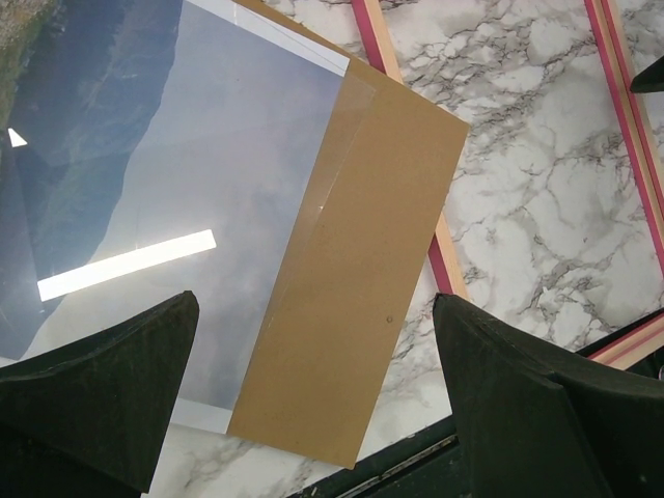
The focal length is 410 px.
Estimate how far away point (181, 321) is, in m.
0.132
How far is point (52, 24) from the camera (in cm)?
26.6
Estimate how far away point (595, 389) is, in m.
0.062
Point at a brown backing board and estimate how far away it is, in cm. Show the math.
Location: (342, 295)
Endpoints: (291, 450), (409, 91)
Span in the image = √((409 − 291)² + (450 − 91)²) = 378 px
Real span ≈ 30.7 cm
Depth = focal length × real span ÷ span in the image = 410 × 30.7 ÷ 378 = 33.3 cm
